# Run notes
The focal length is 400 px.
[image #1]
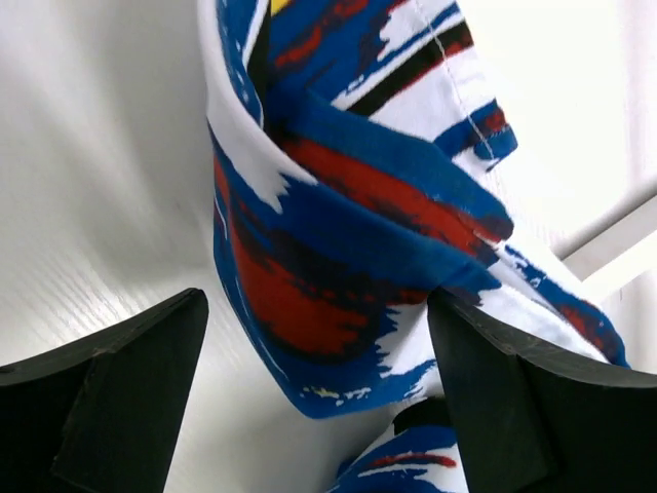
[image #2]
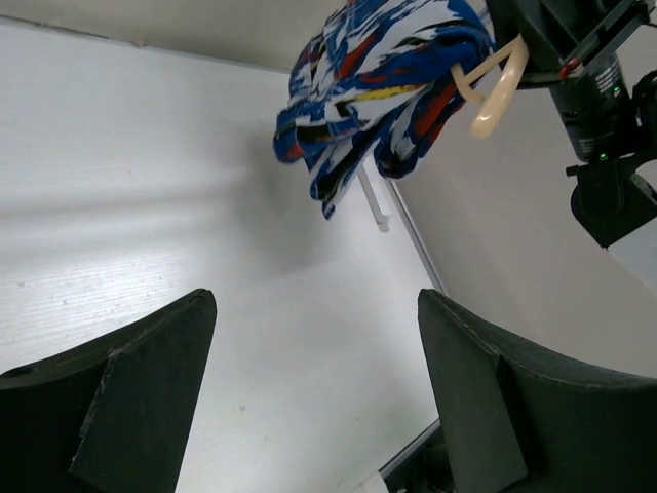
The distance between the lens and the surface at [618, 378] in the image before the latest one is 0.063m.
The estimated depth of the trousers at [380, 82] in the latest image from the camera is 0.402m.
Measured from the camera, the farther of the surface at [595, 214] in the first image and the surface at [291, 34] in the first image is the surface at [595, 214] in the first image.
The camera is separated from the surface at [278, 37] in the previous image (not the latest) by 0.132m.
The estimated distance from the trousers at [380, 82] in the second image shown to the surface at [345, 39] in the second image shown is 0.088m.
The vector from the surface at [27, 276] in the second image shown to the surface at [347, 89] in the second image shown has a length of 0.377m.
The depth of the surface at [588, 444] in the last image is 0.056m.
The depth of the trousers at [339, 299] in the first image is 0.125m.
